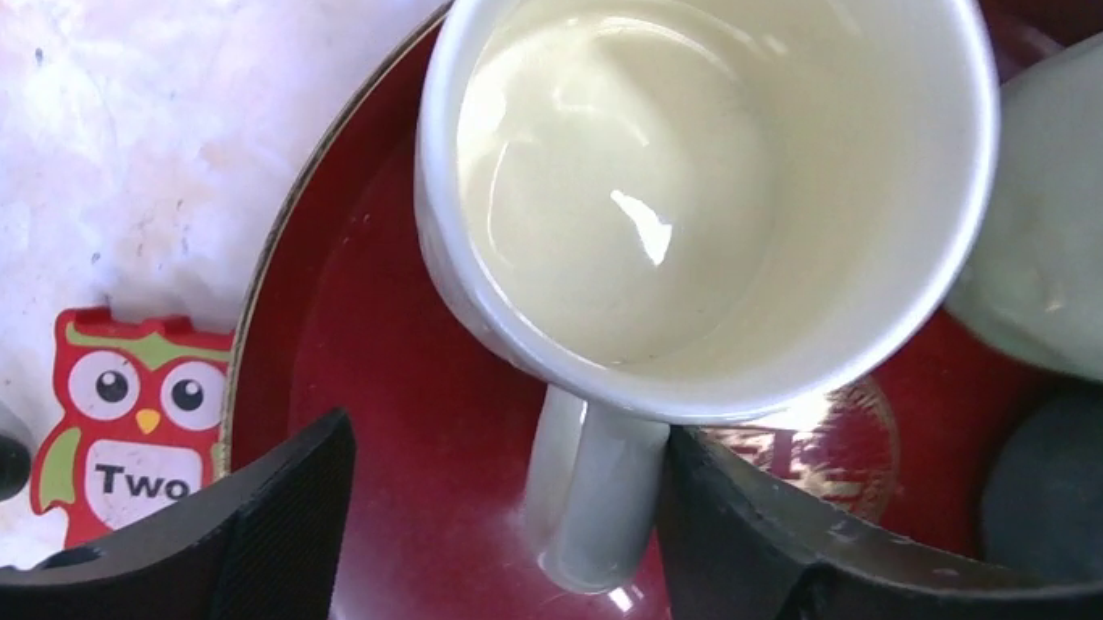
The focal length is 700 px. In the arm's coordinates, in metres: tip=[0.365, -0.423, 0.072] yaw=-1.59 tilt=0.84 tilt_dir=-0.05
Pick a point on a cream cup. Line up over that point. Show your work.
Cream cup: pixel (643, 159)
Spot straight below the gripper: (491, 399)
Offset right in the image: about 0.030 m
Offset up in the image: about 0.057 m
Image right, in the arm's axes = (cos(yaw), sin(yaw)) = (cos(-1.59), sin(-1.59)) = (-0.019, -1.000)
Image up, in the arm's axes = (-sin(yaw), cos(yaw)) = (1.000, -0.019)
Move = offset right * image right + offset up * image up = 0.030 * (-0.019, -1.000) + 0.057 * (1.000, -0.019) = (0.056, -0.031) m
Target = tip + move = (0.365, -0.423) + (0.056, -0.031) = (0.421, -0.454) m
Length of the move = sqrt(0.056^2 + (-0.031)^2) = 0.064 m
Lined up before the move (within 0.02 m)? 0.064 >= 0.02, so no
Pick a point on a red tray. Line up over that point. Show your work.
Red tray: pixel (401, 435)
Spot straight below the gripper: (491, 399)
Offset right in the image: about -0.025 m
Offset up in the image: about -0.010 m
Image right, in the arm's axes = (cos(yaw), sin(yaw)) = (cos(-1.59), sin(-1.59)) = (-0.019, -1.000)
Image up, in the arm's axes = (-sin(yaw), cos(yaw)) = (1.000, -0.019)
Move = offset right * image right + offset up * image up = -0.025 * (-0.019, -1.000) + (-0.010) * (1.000, -0.019) = (-0.010, 0.025) m
Target = tip + move = (0.365, -0.423) + (-0.010, 0.025) = (0.355, -0.398) m
Length of the move = sqrt((-0.010)^2 + 0.025^2) = 0.027 m
Lined up before the move (within 0.02 m)? 0.027 >= 0.02, so no
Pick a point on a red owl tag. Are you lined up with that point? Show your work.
Red owl tag: pixel (134, 417)
Spot straight below the gripper: (491, 399)
Offset right in the image: about -0.091 m
Offset up in the image: about -0.003 m
Image right, in the arm's axes = (cos(yaw), sin(yaw)) = (cos(-1.59), sin(-1.59)) = (-0.019, -1.000)
Image up, in the arm's axes = (-sin(yaw), cos(yaw)) = (1.000, -0.019)
Move = offset right * image right + offset up * image up = -0.091 * (-0.019, -1.000) + (-0.003) * (1.000, -0.019) = (-0.001, 0.091) m
Target = tip + move = (0.365, -0.423) + (-0.001, 0.091) = (0.364, -0.332) m
Length of the move = sqrt((-0.001)^2 + 0.091^2) = 0.091 m
Lined up (within 0.02 m)? 0.091 >= 0.02, so no
